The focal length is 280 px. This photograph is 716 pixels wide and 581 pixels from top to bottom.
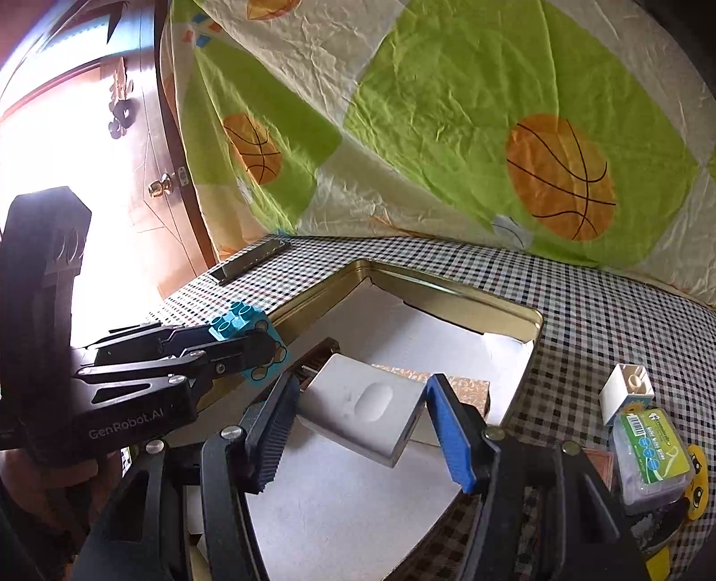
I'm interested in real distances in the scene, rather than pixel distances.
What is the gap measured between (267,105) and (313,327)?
0.410 m

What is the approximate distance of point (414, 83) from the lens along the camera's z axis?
0.258 meters

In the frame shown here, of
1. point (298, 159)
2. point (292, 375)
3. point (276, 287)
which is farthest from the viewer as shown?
point (298, 159)

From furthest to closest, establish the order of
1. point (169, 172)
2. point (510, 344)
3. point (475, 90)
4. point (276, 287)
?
point (169, 172) > point (276, 287) > point (475, 90) > point (510, 344)

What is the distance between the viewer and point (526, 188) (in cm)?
27.4

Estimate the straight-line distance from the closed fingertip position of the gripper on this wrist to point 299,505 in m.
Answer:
0.095

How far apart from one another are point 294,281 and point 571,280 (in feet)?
1.270

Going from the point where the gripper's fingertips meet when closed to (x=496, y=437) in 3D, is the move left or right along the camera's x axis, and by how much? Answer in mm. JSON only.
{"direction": "right", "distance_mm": 41}

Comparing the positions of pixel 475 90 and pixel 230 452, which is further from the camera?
pixel 475 90

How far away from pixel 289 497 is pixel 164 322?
14.08 inches

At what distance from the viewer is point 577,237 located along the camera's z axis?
26.9 centimetres

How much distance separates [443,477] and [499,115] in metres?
0.363

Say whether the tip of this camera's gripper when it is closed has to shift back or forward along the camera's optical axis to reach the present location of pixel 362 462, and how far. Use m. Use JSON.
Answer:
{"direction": "forward", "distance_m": 0.029}

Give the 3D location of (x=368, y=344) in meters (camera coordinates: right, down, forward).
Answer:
(0.006, 0.033, 0.246)

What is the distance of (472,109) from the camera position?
247 mm

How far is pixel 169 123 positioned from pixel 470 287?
0.780 metres

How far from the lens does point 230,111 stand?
391 mm

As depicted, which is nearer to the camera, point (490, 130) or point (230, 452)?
point (230, 452)

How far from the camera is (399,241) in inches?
17.43

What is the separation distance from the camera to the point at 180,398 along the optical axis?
0.081 meters

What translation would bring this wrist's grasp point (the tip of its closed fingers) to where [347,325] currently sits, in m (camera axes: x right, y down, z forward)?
(-0.014, -0.020, 0.139)

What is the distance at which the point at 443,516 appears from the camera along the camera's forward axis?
3.49 inches

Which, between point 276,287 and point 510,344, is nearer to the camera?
point 510,344

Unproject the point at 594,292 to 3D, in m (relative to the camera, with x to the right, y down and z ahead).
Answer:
(0.297, -0.020, 0.257)

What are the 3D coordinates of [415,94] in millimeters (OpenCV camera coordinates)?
(69, -271, 268)

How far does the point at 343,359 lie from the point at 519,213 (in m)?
0.314

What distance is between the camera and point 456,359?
0.217 meters
